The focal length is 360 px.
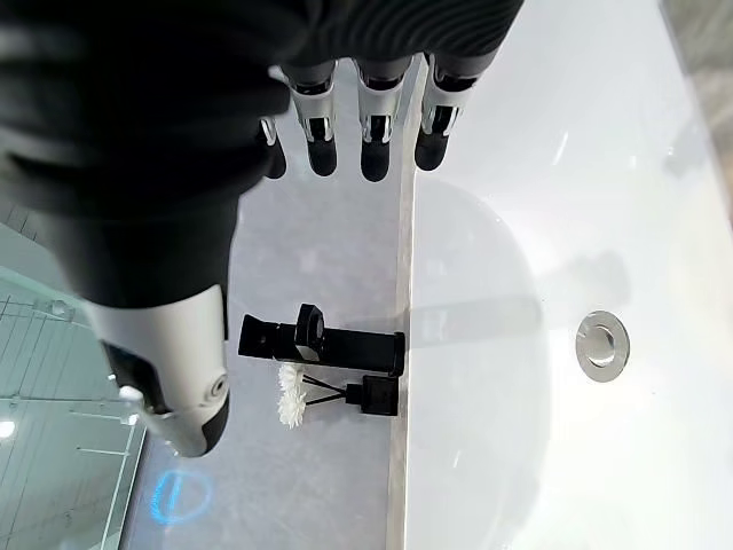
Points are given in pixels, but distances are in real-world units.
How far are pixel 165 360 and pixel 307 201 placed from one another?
50.4 centimetres

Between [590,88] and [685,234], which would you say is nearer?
[685,234]

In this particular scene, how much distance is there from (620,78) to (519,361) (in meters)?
0.23

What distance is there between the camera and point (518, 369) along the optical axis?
0.34m

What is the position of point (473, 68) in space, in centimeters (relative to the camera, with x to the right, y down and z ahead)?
(3.0, -5.3, 8.7)

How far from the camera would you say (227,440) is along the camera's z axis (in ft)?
1.44

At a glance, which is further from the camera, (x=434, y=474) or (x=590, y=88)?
(x=434, y=474)

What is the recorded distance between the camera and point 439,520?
1.024 ft

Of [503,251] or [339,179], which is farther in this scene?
[339,179]

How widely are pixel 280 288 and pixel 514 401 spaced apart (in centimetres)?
31.9

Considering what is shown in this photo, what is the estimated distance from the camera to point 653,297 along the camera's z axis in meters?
0.22

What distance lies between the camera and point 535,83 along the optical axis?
11.10 inches

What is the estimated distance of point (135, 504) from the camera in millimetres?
418

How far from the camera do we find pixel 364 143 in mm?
150

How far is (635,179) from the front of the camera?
0.23m

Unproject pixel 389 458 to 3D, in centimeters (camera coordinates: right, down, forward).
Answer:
(5.1, 19.8, 42.9)

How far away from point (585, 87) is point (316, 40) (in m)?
0.26
